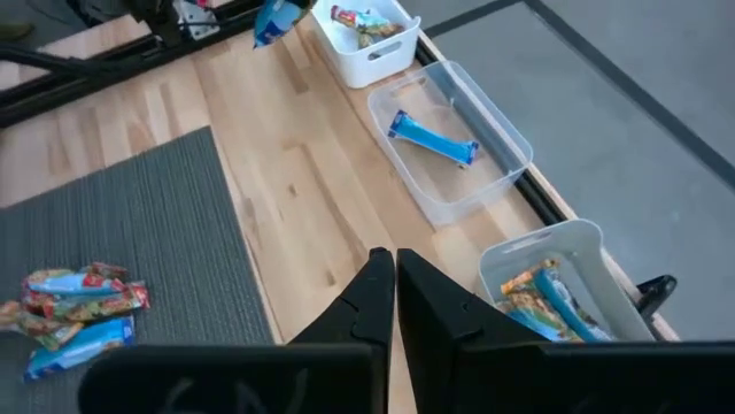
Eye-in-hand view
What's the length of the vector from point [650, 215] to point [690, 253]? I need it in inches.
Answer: Best guess: 6.5 in.
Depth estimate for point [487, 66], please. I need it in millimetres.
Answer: That's 1695 mm.
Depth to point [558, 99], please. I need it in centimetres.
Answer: The camera is 157.6 cm from point [558, 99].
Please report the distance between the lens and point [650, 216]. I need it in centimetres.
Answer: Close to 131.5 cm.
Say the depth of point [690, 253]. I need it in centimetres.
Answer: I'd say 124.6 cm.
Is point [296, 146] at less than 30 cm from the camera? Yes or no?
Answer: no
